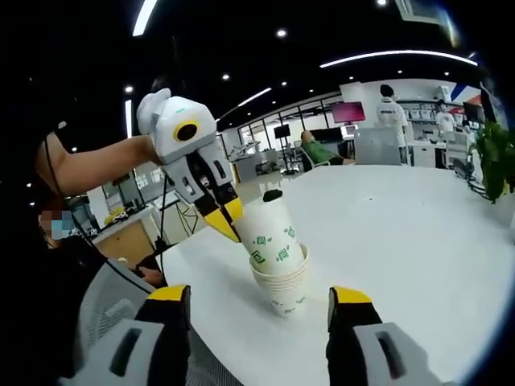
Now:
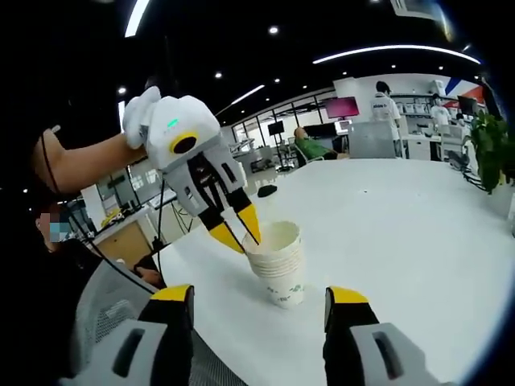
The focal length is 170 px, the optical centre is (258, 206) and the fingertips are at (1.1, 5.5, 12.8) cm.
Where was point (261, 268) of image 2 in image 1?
[262, 273]
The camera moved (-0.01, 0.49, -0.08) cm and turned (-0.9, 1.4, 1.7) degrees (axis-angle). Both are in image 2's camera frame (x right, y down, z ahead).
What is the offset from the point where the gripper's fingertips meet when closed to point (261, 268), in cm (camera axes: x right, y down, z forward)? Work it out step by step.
Same point in image 1: (262, 273)
Lens distortion: small
Corrected for the turn = (262, 273) rotated by (0.9, -1.4, -1.7) degrees = (260, 270)
Shift in y = 270 − 268 = 2 px, too small to triangulate
Estimated depth ≈ 19.0 cm
Right of the camera ≈ 0.3 cm
Down from the camera ≈ 7.4 cm
Offset = (right, down, depth) − fingertips = (0.3, 7.4, 19.0) − (1.1, 5.5, 12.8) = (-0.8, 1.9, 6.2) cm
Between the fingers? no
